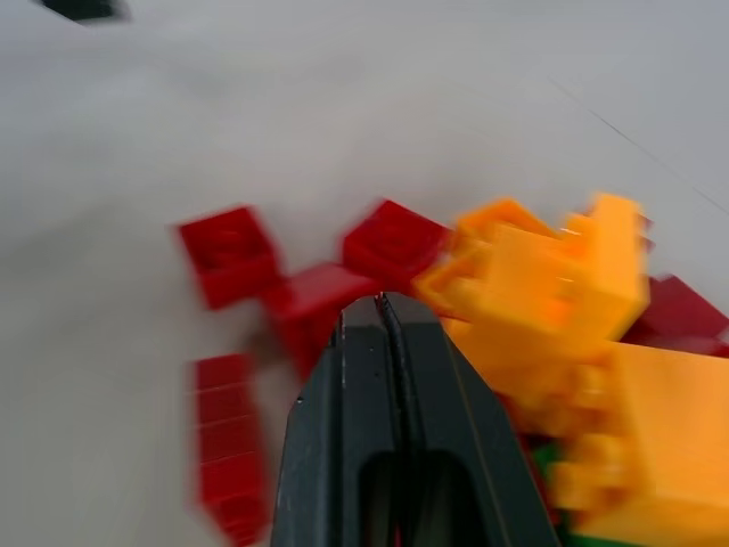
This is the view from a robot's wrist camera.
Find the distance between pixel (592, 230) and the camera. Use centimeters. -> 11.6cm.
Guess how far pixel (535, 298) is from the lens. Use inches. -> 4.4in.
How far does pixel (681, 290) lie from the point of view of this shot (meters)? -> 0.154m.
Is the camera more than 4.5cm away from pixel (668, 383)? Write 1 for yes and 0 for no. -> 1
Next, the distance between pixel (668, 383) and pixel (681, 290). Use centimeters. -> 6.5cm.
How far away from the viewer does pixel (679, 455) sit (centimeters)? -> 9.5cm.
